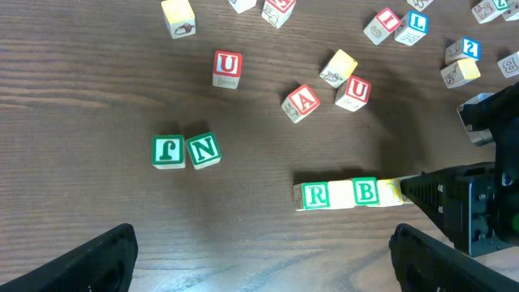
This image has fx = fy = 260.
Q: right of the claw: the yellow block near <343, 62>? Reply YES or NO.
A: YES
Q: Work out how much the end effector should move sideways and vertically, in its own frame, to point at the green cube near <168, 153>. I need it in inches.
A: Left 3.6 in, down 1.9 in
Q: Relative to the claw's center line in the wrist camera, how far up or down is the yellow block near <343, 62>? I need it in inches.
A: Up 0.9 in
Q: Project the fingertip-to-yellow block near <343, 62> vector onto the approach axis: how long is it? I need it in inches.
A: 10.5 in
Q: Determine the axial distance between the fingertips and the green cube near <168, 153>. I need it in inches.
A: 6.3 in
